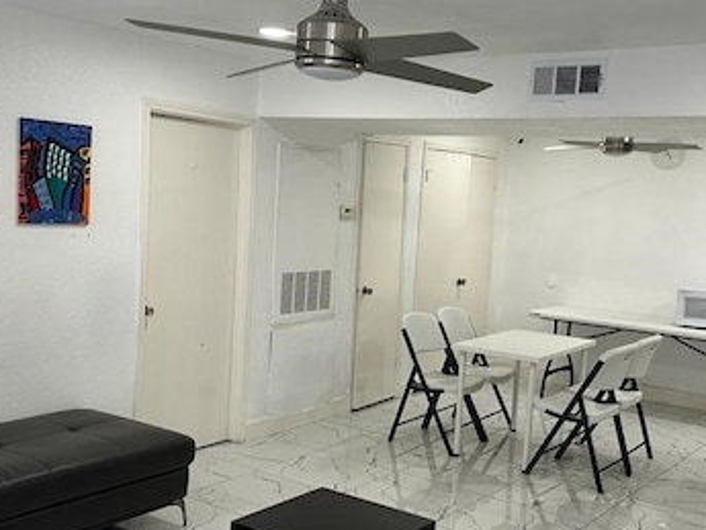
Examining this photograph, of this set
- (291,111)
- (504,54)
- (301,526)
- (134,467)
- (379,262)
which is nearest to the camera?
(301,526)

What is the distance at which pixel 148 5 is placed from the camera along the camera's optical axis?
3.89 meters

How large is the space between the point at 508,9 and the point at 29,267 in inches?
97.5

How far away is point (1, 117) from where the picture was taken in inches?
163

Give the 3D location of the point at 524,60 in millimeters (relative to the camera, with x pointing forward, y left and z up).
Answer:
(4582, -865, 1027)

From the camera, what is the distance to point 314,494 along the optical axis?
3438 mm

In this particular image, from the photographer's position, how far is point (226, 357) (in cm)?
559

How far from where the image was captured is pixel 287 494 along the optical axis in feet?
15.4

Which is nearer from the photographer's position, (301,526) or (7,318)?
(301,526)

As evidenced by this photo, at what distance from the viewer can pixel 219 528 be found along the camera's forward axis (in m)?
4.19

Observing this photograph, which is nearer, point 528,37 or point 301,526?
point 301,526

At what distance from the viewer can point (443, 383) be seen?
18.9 ft

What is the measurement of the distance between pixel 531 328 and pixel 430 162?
187 cm

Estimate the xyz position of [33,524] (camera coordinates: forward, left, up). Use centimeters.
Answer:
(350, 124, -101)

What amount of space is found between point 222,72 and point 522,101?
175 cm

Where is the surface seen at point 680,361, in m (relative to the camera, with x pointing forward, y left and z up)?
(7.26, -2.64, -0.78)

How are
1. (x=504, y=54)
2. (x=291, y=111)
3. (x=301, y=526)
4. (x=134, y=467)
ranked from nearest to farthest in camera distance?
(x=301, y=526) < (x=134, y=467) < (x=504, y=54) < (x=291, y=111)

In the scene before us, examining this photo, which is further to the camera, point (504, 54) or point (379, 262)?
point (379, 262)

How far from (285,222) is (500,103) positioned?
5.67 feet

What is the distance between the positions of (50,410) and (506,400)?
12.8 ft

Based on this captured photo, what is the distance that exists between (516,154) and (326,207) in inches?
101

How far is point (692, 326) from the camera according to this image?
6.66 metres

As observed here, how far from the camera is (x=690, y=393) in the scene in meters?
7.21
